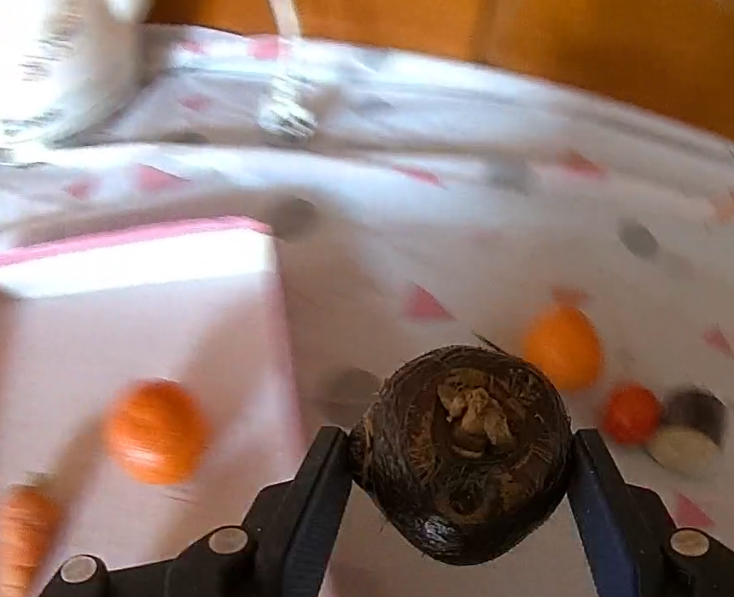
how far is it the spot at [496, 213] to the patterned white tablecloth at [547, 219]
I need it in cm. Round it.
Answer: 3 centimetres.
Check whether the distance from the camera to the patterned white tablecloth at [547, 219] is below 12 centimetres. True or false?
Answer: False.
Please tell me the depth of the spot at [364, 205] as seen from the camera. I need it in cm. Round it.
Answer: 30 centimetres.
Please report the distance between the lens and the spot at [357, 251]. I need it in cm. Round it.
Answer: 28 centimetres.
